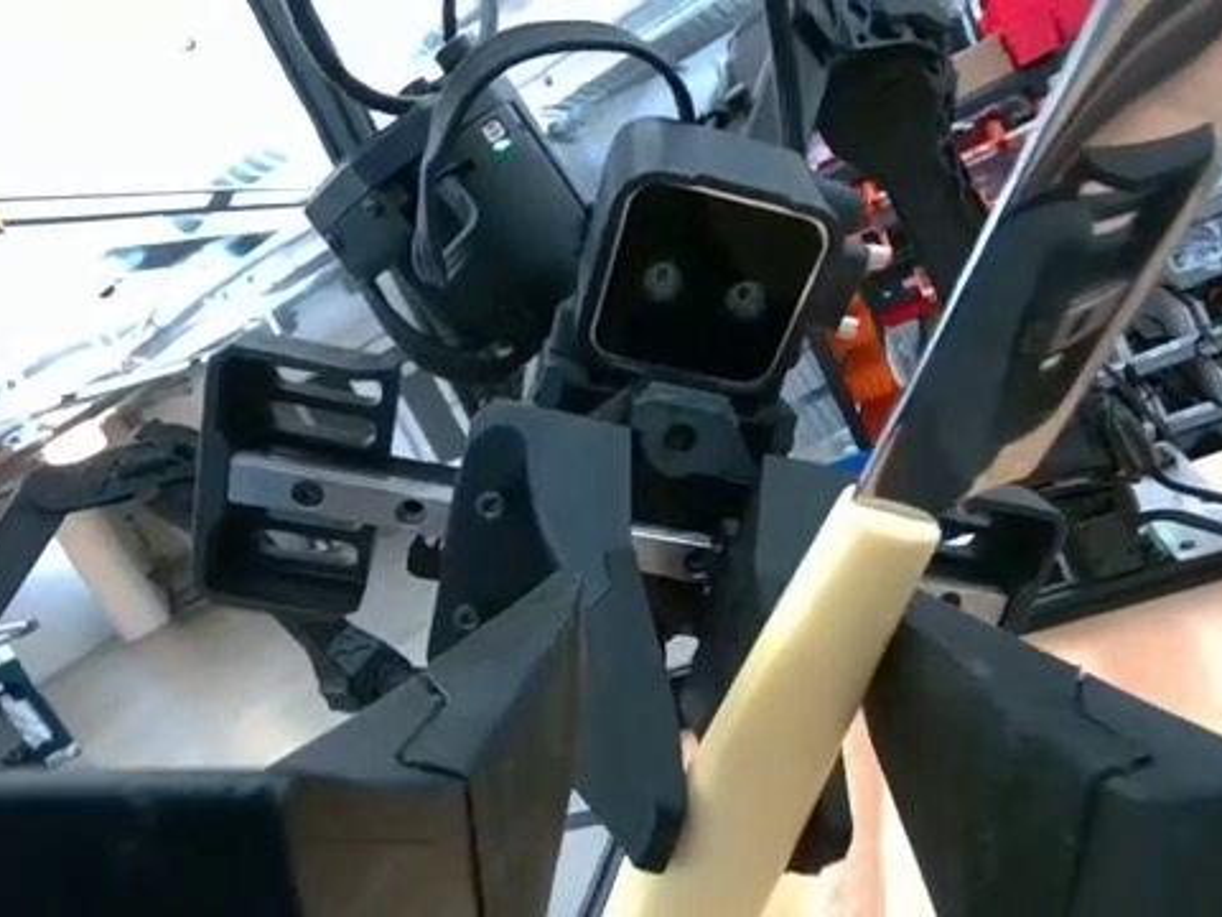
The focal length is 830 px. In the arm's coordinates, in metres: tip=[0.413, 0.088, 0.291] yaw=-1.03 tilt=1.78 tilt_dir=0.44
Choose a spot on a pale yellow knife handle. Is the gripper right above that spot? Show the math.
Pale yellow knife handle: pixel (765, 760)
Where the gripper would land: (810, 798)
Error right in the image: about -0.002 m
Error up in the image: about -0.014 m (measured in the arm's xy plane; from this camera angle, the point appears above the landing spot)
Image right, in the arm's axes = (cos(yaw), sin(yaw)) = (cos(-1.03), sin(-1.03)) = (0.515, -0.857)
Image up, in the arm's axes = (-sin(yaw), cos(yaw)) = (0.857, 0.515)
Move = error right * image right + error up * image up = -0.002 * (0.515, -0.857) + (-0.014) * (0.857, 0.515) = (-0.013, -0.005) m
Target = tip + move = (0.413, 0.088) + (-0.013, -0.005) = (0.400, 0.083) m
Distance to move = sqrt((-0.013)^2 + (-0.005)^2) = 0.014 m
Lined up (within 0.02 m)? 0.014 < 0.02, so yes
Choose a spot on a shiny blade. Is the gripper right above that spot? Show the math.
Shiny blade: pixel (1177, 67)
Where the gripper would land: (810, 798)
Error right in the image: about 0.056 m
Error up in the image: about -0.036 m (measured in the arm's xy plane; from this camera angle, the point appears above the landing spot)
Image right, in the arm's axes = (cos(yaw), sin(yaw)) = (cos(-1.03), sin(-1.03)) = (0.515, -0.857)
Image up, in the arm's axes = (-sin(yaw), cos(yaw)) = (0.857, 0.515)
Move = error right * image right + error up * image up = 0.056 * (0.515, -0.857) + (-0.036) * (0.857, 0.515) = (-0.002, -0.067) m
Target = tip + move = (0.413, 0.088) + (-0.002, -0.067) = (0.411, 0.021) m
Distance to move = sqrt((-0.002)^2 + (-0.067)^2) = 0.067 m
Lined up (within 0.02 m)? 0.067 >= 0.02, so no
